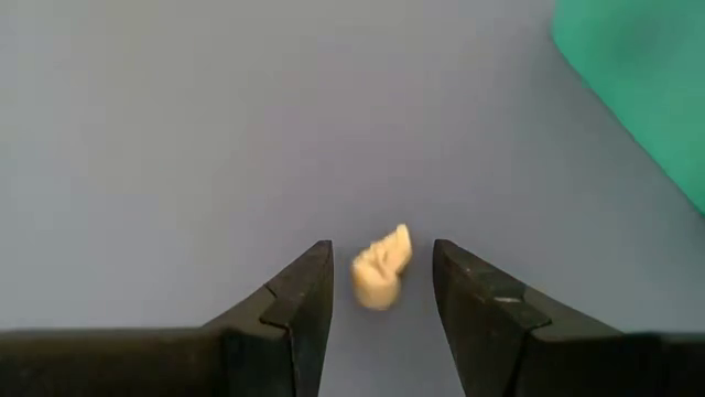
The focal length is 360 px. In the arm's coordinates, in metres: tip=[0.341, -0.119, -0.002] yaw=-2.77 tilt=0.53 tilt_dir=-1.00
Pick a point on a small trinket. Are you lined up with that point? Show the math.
Small trinket: at (381, 274)
Spot straight below the gripper: (384, 257)
Offset right in the picture ≈ -0.001 m
Offset up in the picture ≈ -0.005 m
Picture right, in the arm's axes = (cos(yaw), sin(yaw)) = (cos(-2.77), sin(-2.77)) = (-0.932, -0.363)
Picture up, in the arm's axes = (-sin(yaw), cos(yaw)) = (0.363, -0.932)
Move = offset right × picture right + offset up × picture up = -0.001 × (-0.932, -0.363) + (-0.005) × (0.363, -0.932) = (-0.001, 0.005) m
Goal = tip + move = (0.341, -0.119) + (-0.001, 0.005) = (0.340, -0.114) m
Distance to move = √((-0.001)² + 0.005²) = 0.005 m
Lined up (within 0.02 m)? 0.005 < 0.02, so yes
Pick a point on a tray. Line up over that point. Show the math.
Tray: at (646, 76)
Spot straight below the gripper: (384, 257)
Offset right in the picture ≈ 0.073 m
Offset up in the picture ≈ 0.051 m
Picture right, in the arm's axes = (cos(yaw), sin(yaw)) = (cos(-2.77), sin(-2.77)) = (-0.932, -0.363)
Picture up, in the arm's axes = (-sin(yaw), cos(yaw)) = (0.363, -0.932)
Move = offset right × picture right + offset up × picture up = 0.073 × (-0.932, -0.363) + 0.051 × (0.363, -0.932) = (-0.050, -0.074) m
Goal = tip + move = (0.341, -0.119) + (-0.050, -0.074) = (0.291, -0.193) m
Distance to move = √((-0.050)² + (-0.074)²) = 0.089 m
Already lined up (within 0.02 m)? 0.089 ≥ 0.02, so no
